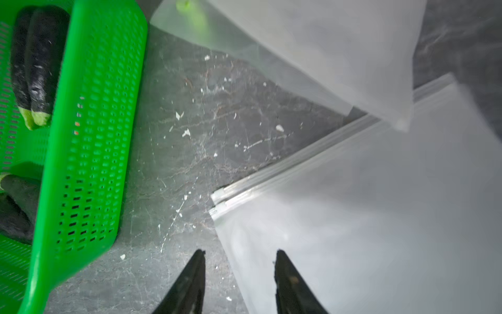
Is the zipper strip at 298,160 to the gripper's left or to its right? right
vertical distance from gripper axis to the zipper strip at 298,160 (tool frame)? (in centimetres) up: 0.6
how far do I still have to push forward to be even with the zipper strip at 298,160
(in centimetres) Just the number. 9.6
